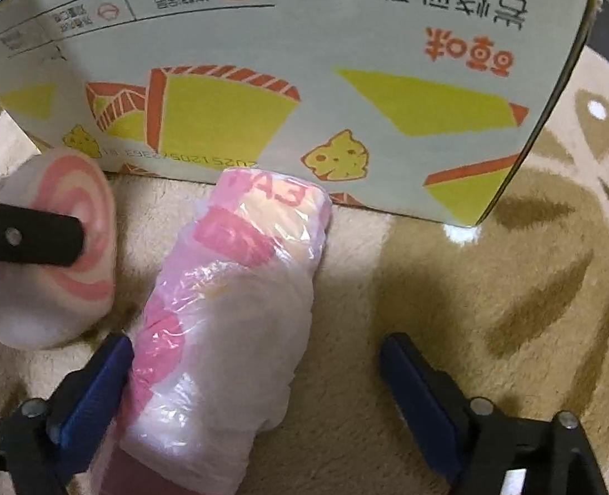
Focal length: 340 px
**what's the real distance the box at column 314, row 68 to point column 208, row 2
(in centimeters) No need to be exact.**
3 centimeters

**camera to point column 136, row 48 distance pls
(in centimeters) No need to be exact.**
8 centimeters

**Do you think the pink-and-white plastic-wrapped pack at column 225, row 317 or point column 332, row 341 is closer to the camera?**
the pink-and-white plastic-wrapped pack at column 225, row 317

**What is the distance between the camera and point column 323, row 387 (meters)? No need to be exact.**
0.11 meters

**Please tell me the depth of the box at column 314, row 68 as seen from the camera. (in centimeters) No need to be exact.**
9 centimeters

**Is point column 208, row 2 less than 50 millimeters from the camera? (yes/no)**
no

